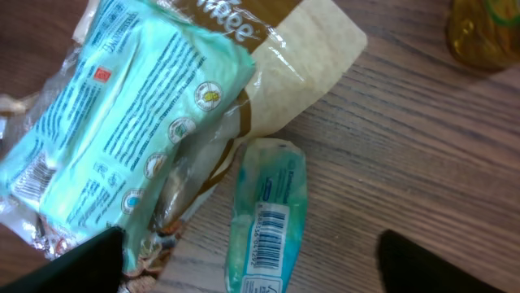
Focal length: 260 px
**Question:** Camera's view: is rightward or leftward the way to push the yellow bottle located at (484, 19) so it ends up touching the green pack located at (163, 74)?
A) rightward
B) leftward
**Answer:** B) leftward

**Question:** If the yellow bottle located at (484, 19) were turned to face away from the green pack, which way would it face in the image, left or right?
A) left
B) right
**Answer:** B) right

